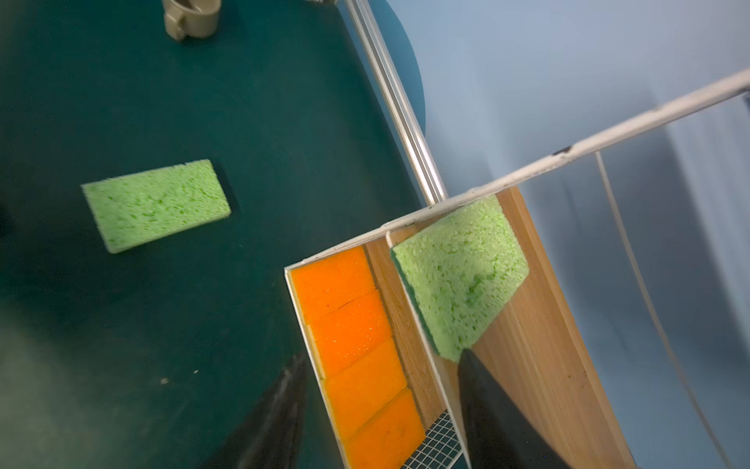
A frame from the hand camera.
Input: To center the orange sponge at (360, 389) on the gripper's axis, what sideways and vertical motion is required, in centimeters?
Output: left 2.0 cm, down 26.5 cm
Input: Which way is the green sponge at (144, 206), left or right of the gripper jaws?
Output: left
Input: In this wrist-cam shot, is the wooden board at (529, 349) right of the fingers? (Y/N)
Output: Y
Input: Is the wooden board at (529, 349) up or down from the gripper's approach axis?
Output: down
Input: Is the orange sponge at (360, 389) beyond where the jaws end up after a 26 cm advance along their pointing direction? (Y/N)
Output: N
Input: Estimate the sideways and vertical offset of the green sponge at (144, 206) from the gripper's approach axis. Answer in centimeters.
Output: left 25.2 cm, down 3.3 cm
